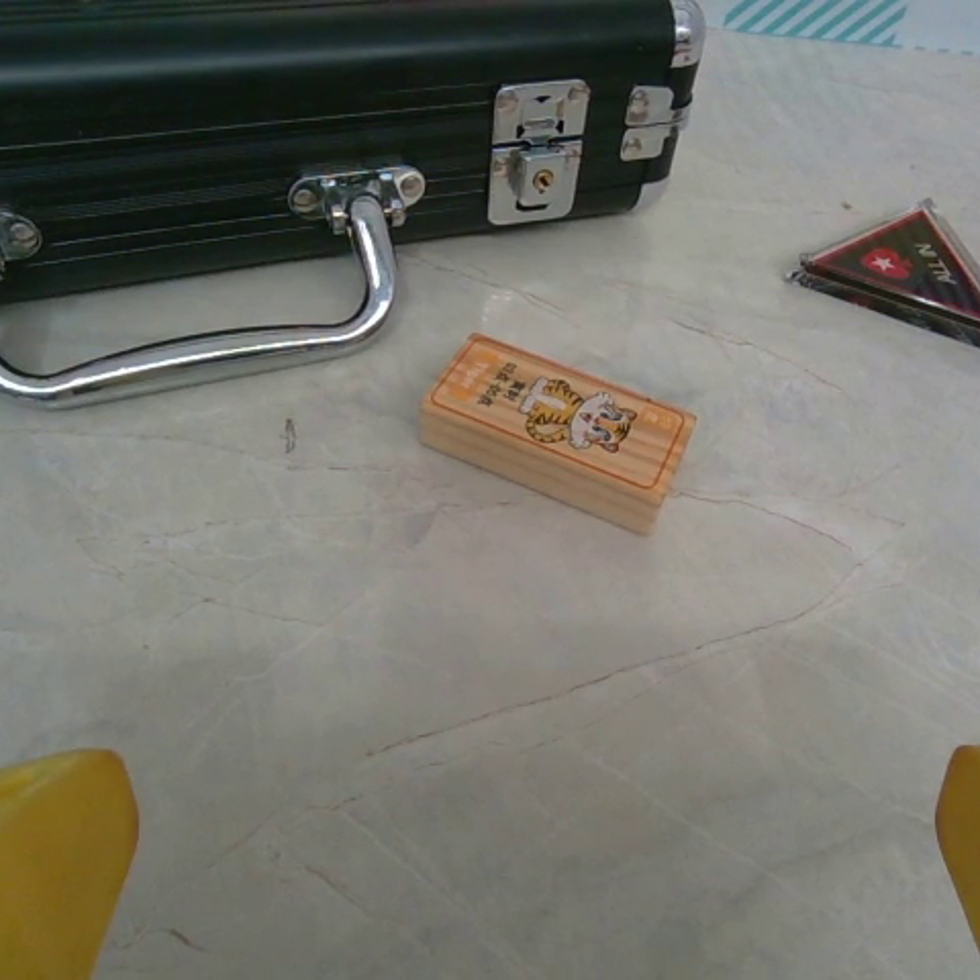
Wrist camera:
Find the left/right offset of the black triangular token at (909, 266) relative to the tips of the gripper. 11.9 centimetres right
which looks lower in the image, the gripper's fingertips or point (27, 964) point (27, 964)
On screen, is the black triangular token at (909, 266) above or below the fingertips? above
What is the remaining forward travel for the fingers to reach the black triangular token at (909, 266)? 18.5 centimetres
